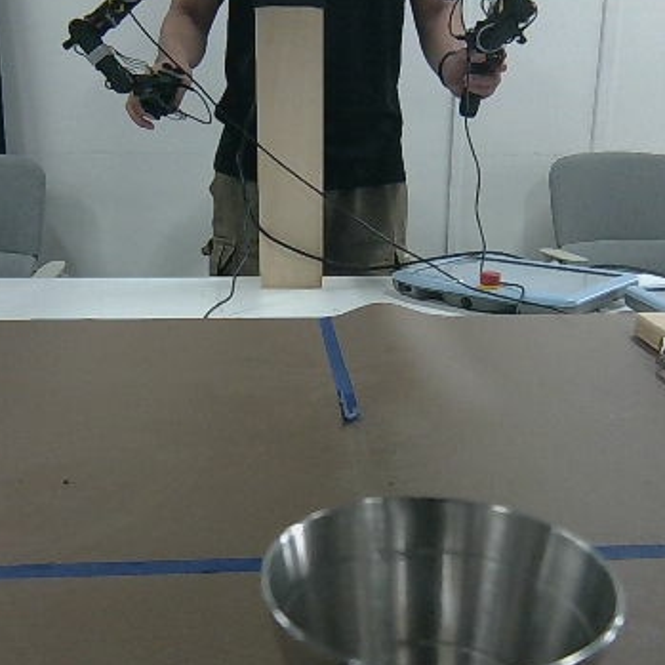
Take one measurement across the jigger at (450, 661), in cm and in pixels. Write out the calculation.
Real span: about 4.0 cm
Endpoints: (286, 661), (593, 661)
Span in the image = 593 - 286 = 307 px
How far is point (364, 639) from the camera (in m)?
0.143
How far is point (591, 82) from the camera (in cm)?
257.8
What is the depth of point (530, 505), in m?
0.406
